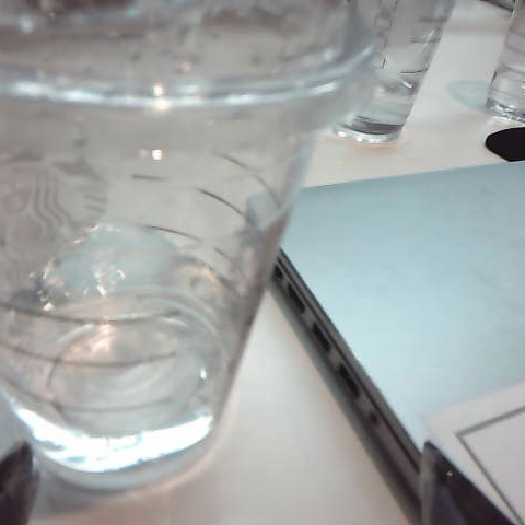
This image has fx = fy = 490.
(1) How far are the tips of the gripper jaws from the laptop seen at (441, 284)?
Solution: around 143 millimeters
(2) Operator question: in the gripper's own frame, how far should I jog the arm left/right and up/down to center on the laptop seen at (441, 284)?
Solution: right: 78 millimeters, then down: 30 millimeters
